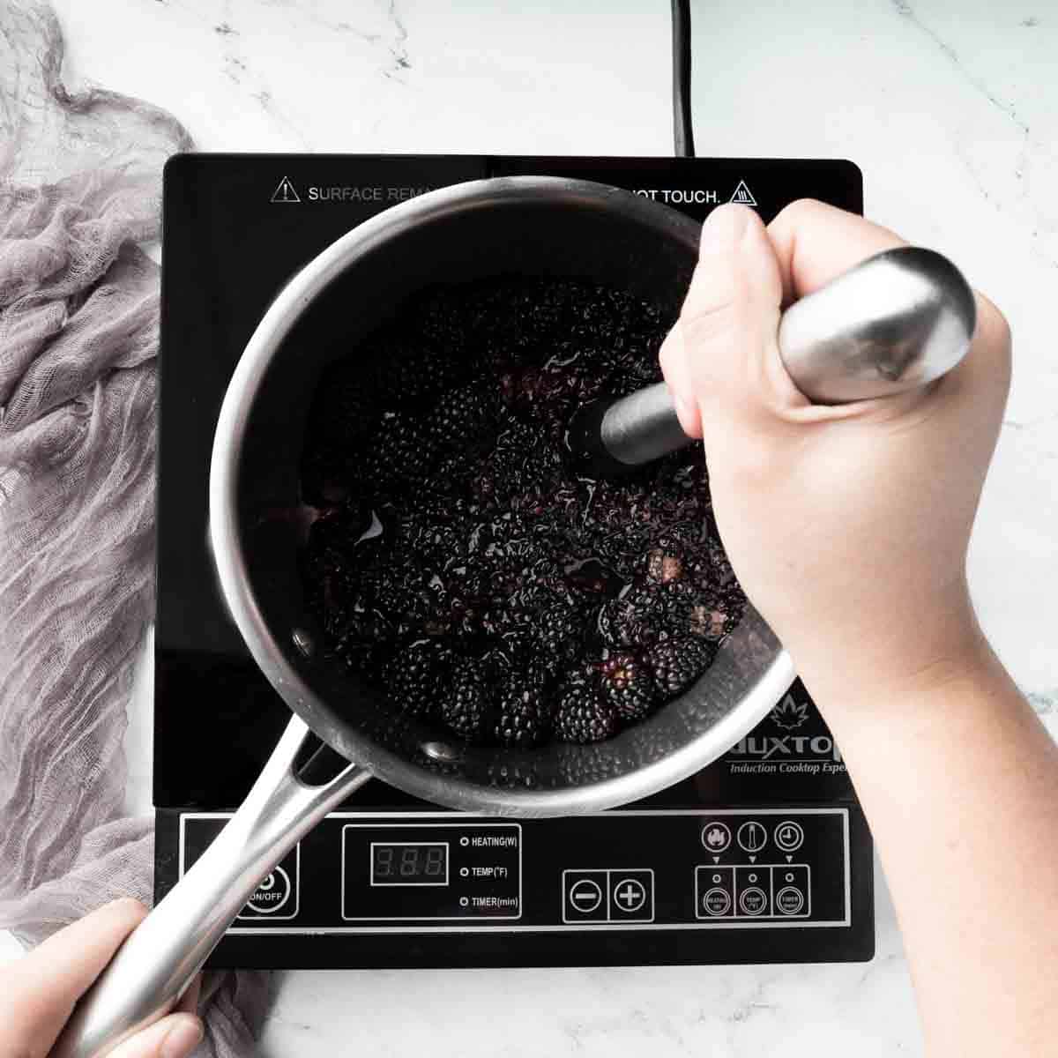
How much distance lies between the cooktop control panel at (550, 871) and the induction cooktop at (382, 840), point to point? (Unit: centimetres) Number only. 7
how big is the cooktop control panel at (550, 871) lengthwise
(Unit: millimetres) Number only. 279
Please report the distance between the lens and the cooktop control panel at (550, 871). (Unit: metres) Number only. 0.68
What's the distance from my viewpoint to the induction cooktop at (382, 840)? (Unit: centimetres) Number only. 68
